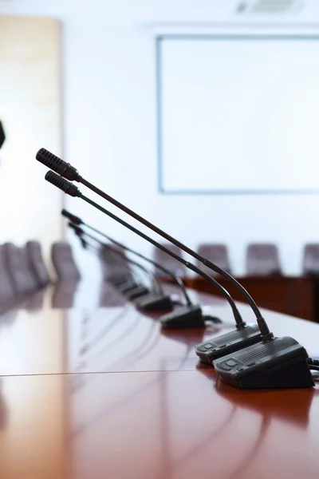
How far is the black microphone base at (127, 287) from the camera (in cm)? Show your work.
Endpoints: (119, 291), (136, 282)
Actual span ~ 12.3 cm
Span in pixels = sqrt((136 - 119)**2 + (291 - 282)**2) = 19 px
Focal length ~ 680 px
Distance = focal length * actual span / span in pixels = 680 * 12.3 / 19 = 440.2 cm
